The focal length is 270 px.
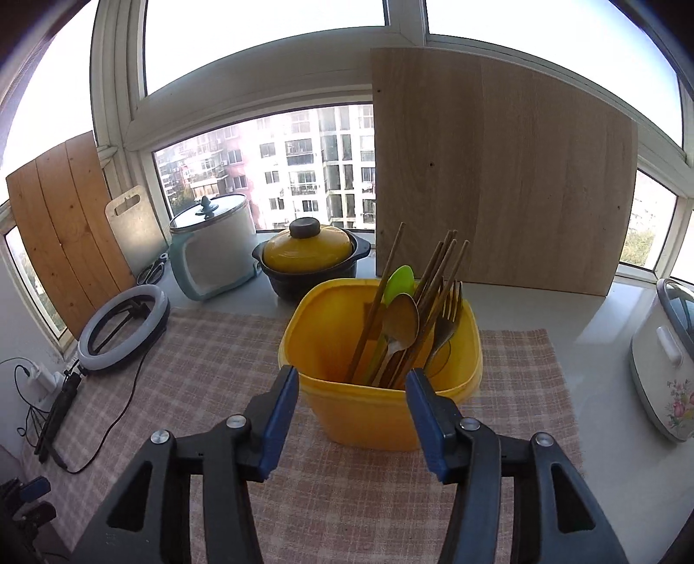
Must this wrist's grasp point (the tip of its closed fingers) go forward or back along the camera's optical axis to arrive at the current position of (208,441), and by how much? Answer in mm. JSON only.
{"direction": "back", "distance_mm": 67}

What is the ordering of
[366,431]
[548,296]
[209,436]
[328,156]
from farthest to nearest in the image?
1. [328,156]
2. [548,296]
3. [366,431]
4. [209,436]

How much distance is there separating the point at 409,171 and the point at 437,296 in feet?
0.847

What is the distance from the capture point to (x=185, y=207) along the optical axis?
2.022 feet

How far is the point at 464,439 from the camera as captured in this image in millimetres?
70

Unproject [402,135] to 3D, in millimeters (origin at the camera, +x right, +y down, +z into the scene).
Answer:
(82, -258, 350)

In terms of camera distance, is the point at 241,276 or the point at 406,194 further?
the point at 241,276

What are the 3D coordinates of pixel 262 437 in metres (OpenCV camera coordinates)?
(-0.026, 0.040, 0.068)

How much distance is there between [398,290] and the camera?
8.90 inches

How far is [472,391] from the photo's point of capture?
0.152 meters

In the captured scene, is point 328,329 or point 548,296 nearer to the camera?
point 328,329

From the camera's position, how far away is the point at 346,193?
548 mm

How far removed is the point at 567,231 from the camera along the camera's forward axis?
1.183 feet

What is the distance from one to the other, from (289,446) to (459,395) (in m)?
0.201

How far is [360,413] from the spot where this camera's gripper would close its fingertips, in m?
0.064

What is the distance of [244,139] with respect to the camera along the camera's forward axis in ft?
1.597

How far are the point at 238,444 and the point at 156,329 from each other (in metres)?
0.453

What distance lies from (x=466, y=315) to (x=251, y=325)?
0.328m

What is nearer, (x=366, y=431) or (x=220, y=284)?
(x=366, y=431)

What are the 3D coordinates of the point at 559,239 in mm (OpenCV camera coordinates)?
(394, -116, 375)

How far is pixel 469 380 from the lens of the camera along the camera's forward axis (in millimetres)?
152

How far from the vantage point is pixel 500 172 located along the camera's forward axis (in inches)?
13.60

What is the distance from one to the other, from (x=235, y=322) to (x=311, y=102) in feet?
1.387

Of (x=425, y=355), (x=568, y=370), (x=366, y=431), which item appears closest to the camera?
(x=366, y=431)

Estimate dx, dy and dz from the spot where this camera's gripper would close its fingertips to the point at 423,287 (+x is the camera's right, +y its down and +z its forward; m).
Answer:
(0.061, -0.048, 0.090)

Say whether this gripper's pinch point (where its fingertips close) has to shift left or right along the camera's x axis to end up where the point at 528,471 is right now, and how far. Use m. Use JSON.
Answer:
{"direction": "right", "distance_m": 0.053}

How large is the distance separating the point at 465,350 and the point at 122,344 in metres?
0.504
